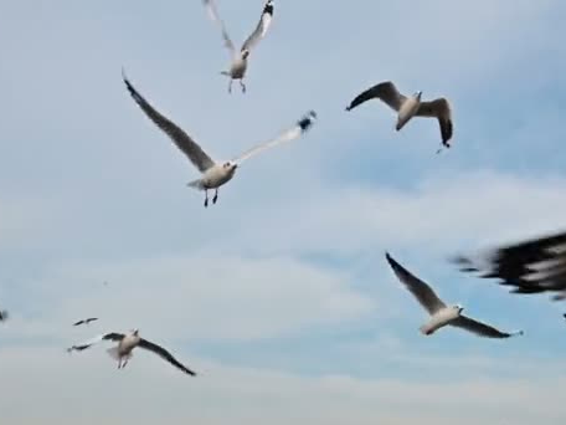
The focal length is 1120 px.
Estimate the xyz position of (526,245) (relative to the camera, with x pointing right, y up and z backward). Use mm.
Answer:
(522, -70, -2398)

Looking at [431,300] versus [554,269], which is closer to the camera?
[554,269]

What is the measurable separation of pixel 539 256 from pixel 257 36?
1069cm

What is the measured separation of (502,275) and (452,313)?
37.2ft

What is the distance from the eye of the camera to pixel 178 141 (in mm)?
12504

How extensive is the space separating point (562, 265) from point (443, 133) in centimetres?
1088

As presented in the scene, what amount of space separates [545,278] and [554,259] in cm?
5

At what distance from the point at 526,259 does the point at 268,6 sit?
37.2 feet

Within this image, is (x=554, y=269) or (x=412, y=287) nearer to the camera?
(x=554, y=269)

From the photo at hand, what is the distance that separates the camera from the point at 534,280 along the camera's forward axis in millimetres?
2445

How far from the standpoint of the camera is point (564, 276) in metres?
2.46

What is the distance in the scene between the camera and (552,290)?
97.8 inches

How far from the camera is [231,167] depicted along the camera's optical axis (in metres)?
12.1

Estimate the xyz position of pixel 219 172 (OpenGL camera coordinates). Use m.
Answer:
(-0.69, 0.43, -12.09)

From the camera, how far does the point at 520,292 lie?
2469mm

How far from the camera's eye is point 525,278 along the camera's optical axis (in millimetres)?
2420

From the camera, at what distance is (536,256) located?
7.91 ft

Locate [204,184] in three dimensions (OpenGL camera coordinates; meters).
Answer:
(-0.85, 0.30, -12.09)

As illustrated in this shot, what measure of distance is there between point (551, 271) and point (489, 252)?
0.50 feet

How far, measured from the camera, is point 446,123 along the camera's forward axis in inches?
522
